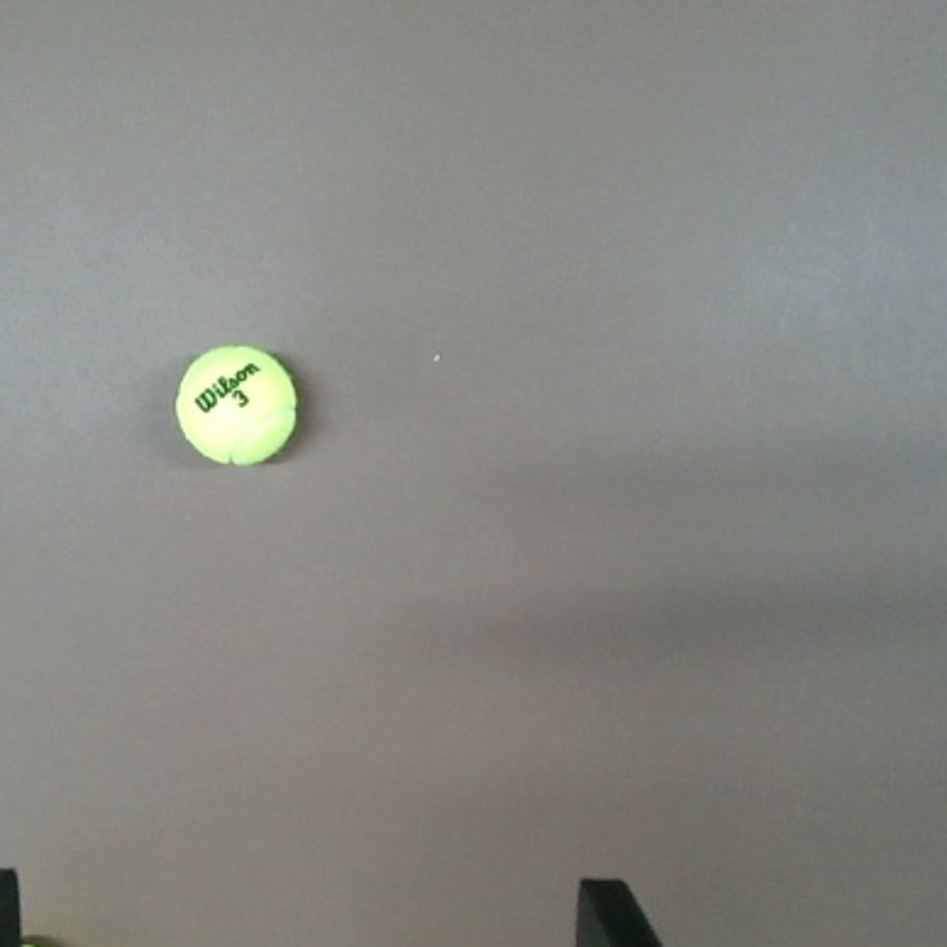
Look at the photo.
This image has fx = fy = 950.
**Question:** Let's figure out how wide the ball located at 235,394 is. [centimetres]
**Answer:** approx. 6.8 centimetres

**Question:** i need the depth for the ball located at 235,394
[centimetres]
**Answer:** approx. 52.7 centimetres

